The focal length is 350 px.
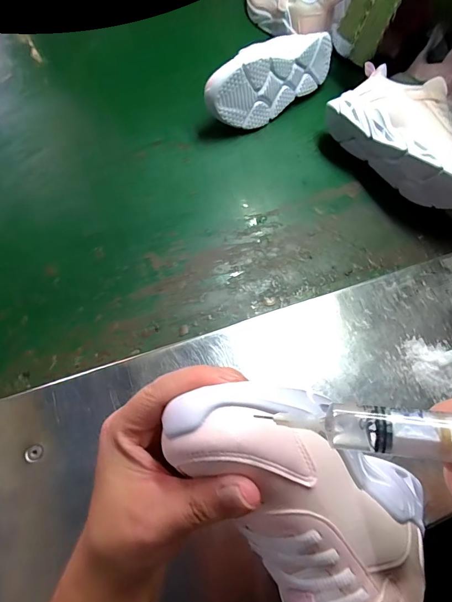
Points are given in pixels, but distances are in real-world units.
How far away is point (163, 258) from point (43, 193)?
0.193 m

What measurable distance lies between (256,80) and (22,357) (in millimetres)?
463

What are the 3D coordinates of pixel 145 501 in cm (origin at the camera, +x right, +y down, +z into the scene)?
(-3.9, 9.8, 17.2)

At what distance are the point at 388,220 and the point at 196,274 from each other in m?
0.275

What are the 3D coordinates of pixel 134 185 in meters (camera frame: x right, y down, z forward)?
(-0.127, -0.160, 0.490)

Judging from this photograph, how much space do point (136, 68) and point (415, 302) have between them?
0.559m

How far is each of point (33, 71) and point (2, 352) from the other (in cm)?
46.9

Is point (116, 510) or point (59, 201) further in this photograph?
point (59, 201)

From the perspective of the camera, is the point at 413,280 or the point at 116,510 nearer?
the point at 116,510

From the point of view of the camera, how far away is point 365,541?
187 mm

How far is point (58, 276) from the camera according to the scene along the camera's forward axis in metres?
0.420

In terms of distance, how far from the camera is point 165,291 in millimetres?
425

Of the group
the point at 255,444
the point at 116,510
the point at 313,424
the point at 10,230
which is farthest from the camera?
the point at 10,230

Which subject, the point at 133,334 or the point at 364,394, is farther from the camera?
the point at 133,334

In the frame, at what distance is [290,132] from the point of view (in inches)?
21.35

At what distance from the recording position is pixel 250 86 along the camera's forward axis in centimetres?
49.2

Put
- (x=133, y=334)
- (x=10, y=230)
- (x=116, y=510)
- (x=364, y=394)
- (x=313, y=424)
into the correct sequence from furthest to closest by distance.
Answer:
(x=10, y=230) → (x=133, y=334) → (x=364, y=394) → (x=116, y=510) → (x=313, y=424)

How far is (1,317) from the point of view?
1.295 ft

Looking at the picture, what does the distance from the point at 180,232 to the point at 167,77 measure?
0.318 m

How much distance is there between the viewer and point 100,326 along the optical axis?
400mm

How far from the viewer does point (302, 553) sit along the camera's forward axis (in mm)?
170

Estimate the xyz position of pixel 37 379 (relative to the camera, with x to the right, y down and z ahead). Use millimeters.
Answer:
(-197, 82, 369)

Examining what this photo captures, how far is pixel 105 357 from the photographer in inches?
15.22
